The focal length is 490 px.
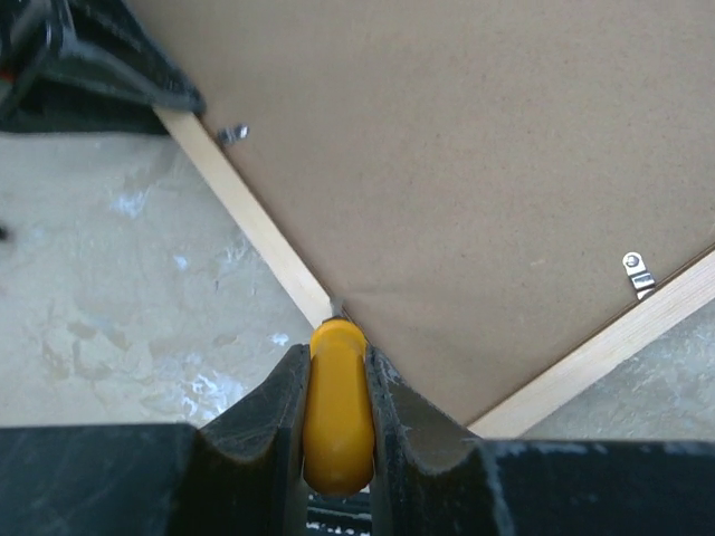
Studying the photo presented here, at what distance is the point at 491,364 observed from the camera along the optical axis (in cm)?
22.2

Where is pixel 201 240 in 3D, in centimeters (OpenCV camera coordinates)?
(-8.4, -1.5, 25.9)

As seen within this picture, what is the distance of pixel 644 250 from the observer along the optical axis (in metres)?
0.208

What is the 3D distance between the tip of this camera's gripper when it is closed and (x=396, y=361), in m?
0.088

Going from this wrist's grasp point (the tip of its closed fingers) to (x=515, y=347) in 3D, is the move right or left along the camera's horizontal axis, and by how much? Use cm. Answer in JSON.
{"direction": "right", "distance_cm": 7.6}

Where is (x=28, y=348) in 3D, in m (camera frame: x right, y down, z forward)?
(-0.194, 0.048, 0.277)

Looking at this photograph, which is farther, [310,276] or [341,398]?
[310,276]

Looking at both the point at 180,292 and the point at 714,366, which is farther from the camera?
the point at 180,292

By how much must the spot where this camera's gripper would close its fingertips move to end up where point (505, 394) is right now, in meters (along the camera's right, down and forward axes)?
(0.072, 0.029, 0.071)

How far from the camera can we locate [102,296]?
0.883ft

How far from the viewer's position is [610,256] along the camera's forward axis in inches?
8.32

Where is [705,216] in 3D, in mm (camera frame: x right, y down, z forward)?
(145, -22, 204)

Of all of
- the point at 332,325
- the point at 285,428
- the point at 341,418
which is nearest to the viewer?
the point at 285,428

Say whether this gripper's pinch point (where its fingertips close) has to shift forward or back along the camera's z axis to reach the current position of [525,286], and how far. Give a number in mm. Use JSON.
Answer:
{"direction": "forward", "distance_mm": 72}

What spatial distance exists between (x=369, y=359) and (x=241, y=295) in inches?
5.51

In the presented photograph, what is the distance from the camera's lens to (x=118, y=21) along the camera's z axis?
0.213 meters

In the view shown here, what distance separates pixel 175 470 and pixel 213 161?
23.2cm

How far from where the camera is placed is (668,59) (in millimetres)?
210

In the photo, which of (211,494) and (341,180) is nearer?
(211,494)

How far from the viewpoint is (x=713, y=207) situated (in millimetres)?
204

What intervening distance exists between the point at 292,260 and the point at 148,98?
100 millimetres

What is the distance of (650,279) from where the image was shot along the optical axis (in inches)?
8.16

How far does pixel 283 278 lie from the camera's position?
23.8 cm

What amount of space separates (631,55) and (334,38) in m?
0.136

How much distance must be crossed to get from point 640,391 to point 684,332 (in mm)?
31

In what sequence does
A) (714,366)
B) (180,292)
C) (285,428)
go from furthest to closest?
1. (180,292)
2. (714,366)
3. (285,428)

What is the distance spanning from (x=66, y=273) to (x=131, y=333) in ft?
0.182
